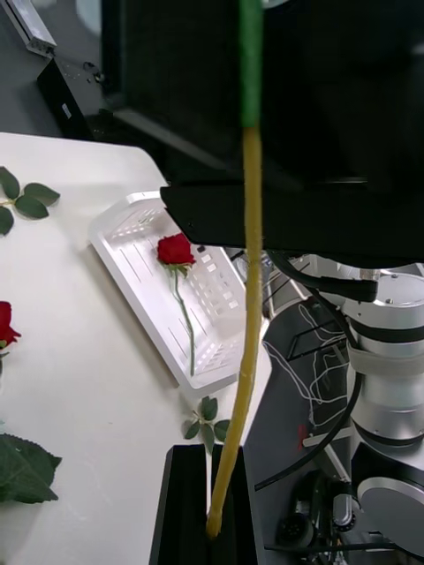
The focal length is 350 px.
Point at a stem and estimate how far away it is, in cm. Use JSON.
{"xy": [178, 297], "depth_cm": 75.0}
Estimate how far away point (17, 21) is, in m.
1.990
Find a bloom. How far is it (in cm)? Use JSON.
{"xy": [174, 250], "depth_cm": 73.8}
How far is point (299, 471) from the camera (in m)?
2.357
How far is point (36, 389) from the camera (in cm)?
42.5
